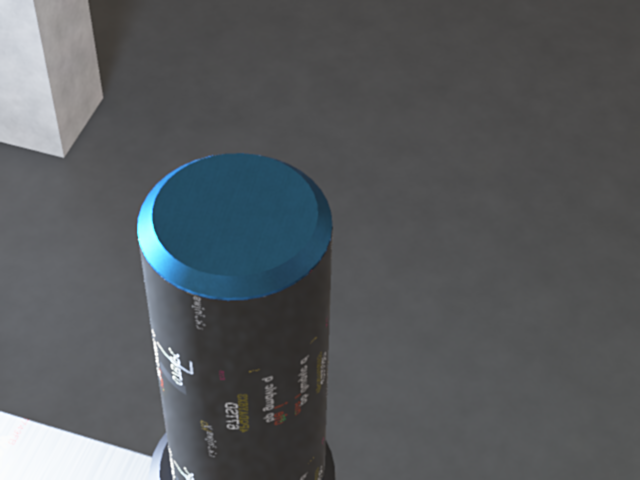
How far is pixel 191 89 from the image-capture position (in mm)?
2065

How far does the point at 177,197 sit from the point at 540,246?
1.552 metres

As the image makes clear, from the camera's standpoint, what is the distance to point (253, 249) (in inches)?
13.02

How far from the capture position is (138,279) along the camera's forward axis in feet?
5.901

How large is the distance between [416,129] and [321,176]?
0.186 meters

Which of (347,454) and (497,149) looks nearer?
(347,454)

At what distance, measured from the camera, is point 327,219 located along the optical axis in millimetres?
342

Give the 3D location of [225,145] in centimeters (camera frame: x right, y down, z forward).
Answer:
(-14.9, -14.9, 198.0)

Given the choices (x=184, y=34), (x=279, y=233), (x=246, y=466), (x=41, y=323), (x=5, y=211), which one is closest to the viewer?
(x=279, y=233)

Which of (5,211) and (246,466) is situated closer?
(246,466)

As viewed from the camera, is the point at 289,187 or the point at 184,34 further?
the point at 184,34

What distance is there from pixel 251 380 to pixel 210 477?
58mm

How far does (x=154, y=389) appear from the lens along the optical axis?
5.495 feet

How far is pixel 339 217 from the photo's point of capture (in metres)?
1.883

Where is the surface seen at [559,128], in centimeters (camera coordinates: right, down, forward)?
(38.5, -17.9, 201.7)

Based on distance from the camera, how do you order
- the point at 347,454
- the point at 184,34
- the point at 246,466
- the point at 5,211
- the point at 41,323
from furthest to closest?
the point at 184,34
the point at 5,211
the point at 41,323
the point at 347,454
the point at 246,466

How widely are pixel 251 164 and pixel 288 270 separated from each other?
0.039 m

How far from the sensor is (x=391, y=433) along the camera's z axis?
5.364 feet

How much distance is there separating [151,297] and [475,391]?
1.370 m

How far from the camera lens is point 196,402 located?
1.204ft

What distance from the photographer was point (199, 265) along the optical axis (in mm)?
327

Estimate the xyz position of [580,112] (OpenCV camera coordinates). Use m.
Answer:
(0.424, -0.207, 2.042)

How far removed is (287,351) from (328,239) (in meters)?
0.035
